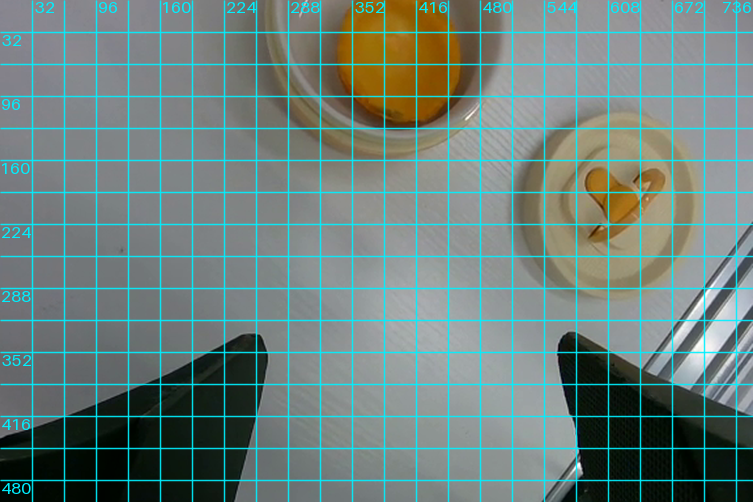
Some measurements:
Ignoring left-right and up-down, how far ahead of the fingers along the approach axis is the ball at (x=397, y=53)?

I'd say 16.4 centimetres.

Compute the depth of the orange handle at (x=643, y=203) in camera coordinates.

Estimated at 29.6 centimetres.

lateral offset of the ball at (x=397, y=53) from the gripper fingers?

My estimate is 0.6 centimetres to the left.

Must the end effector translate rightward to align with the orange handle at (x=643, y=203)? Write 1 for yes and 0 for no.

1

